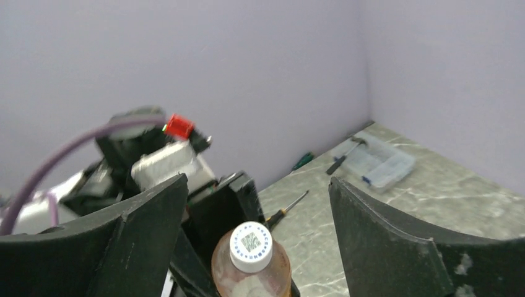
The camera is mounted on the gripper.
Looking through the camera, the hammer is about 82.0 cm away.
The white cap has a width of 2.8 cm.
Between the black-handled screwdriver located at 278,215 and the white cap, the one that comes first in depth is the white cap.
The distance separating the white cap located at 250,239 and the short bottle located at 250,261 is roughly 1.4 cm.
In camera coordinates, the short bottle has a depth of 17.4 cm.
